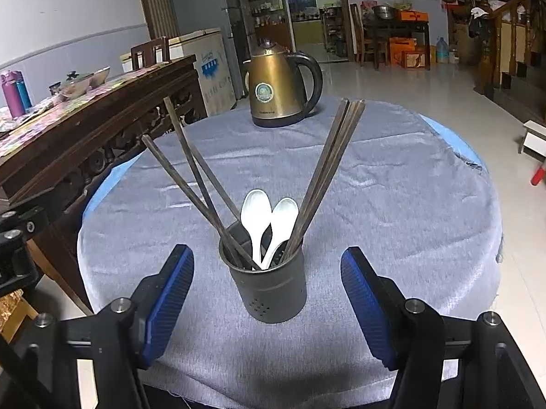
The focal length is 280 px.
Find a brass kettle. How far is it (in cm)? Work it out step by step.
Position in the image: (280, 89)
Opposite edges: (248, 86), (322, 86)
Size in pixels = 322 − 248 = 74 px
Physical size ≈ 19.7 cm
Depth = focal length × physical size ÷ size in pixels = 280 × 19.7 ÷ 74 = 74.5 cm
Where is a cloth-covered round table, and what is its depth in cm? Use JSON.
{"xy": [421, 200], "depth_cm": 40.4}
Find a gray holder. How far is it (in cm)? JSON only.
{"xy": [267, 285], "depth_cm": 24.0}
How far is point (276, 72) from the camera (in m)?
0.69
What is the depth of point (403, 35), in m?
3.64
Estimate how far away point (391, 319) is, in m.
0.07
